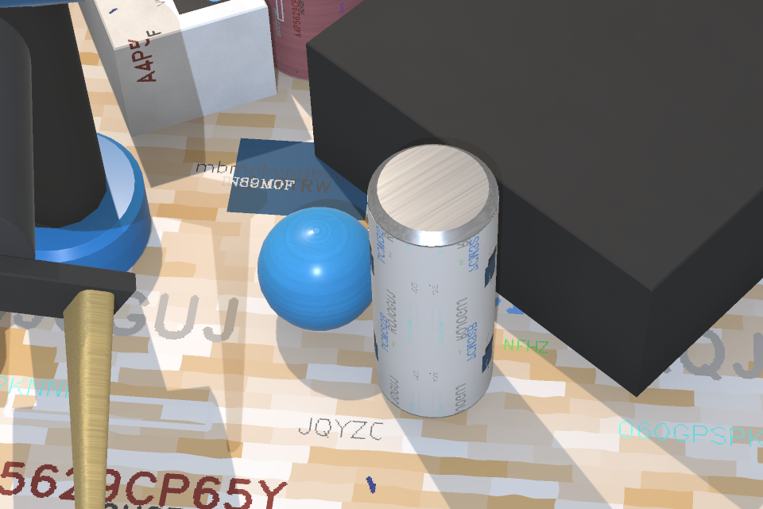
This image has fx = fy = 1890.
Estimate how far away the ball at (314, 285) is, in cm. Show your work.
Actual size ≈ 5.5 cm
Edges: (311, 208), (317, 330)
Size in the image = sqrt((317 - 311)^2 + (330 - 208)^2) = 122 px
Distance = focal length * actual size / size in the image = 1890 * 5.5 / 122 = 85.2 cm
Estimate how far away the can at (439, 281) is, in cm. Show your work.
Actual size ≈ 5.2 cm
Edges: (371, 281), (495, 281)
Size in the image = 495 - 371 = 124 px
Distance = focal length * actual size / size in the image = 1890 * 5.2 / 124 = 79.3 cm
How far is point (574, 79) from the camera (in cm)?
86.2
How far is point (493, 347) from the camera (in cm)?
87.2
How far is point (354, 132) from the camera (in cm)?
89.9
